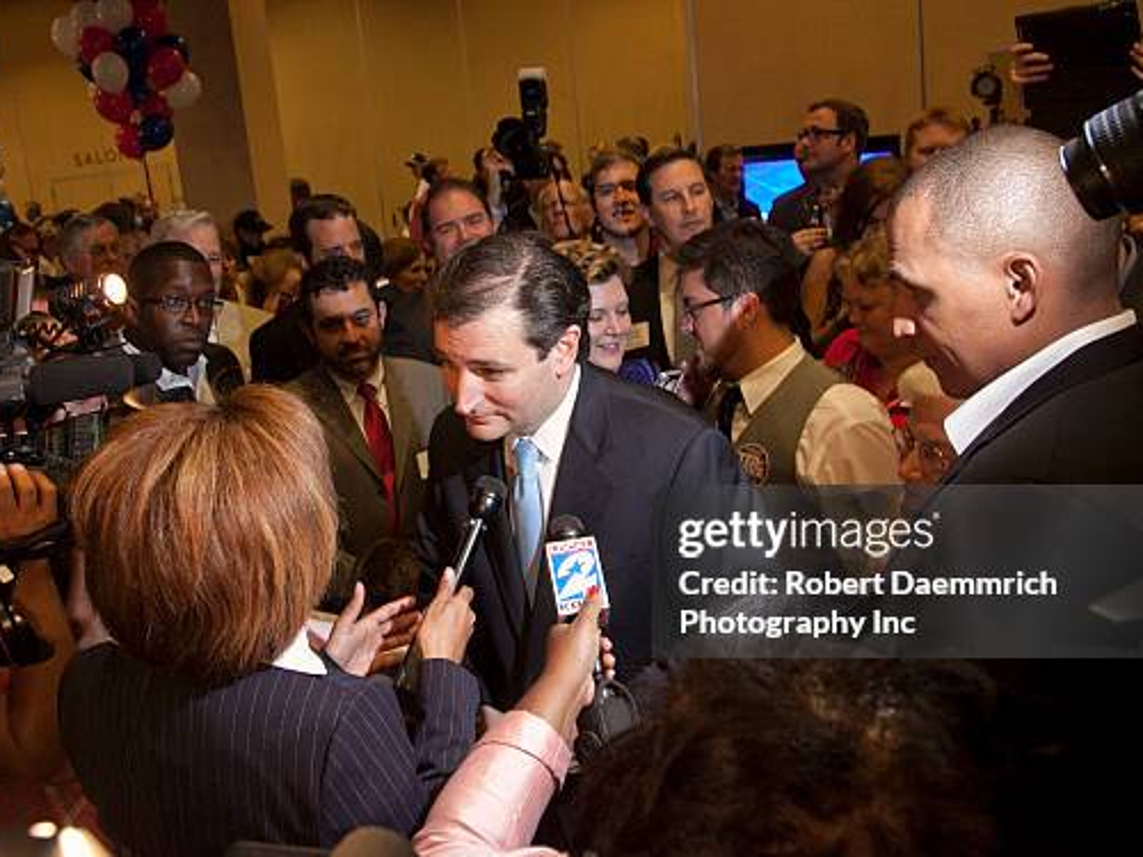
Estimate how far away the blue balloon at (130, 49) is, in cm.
683.2
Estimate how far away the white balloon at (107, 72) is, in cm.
676.2
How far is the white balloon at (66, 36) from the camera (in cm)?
703.1
